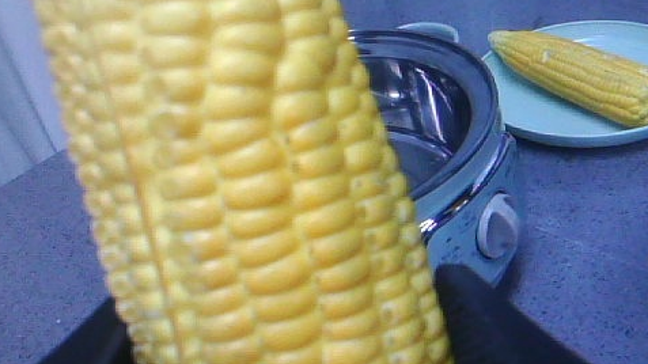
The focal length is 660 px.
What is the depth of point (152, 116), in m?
0.08
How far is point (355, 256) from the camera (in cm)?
8.8
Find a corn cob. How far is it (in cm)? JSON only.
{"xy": [249, 204], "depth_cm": 8.3}
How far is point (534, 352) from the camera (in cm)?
8.7
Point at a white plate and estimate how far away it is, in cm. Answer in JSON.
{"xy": [535, 113], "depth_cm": 59.9}
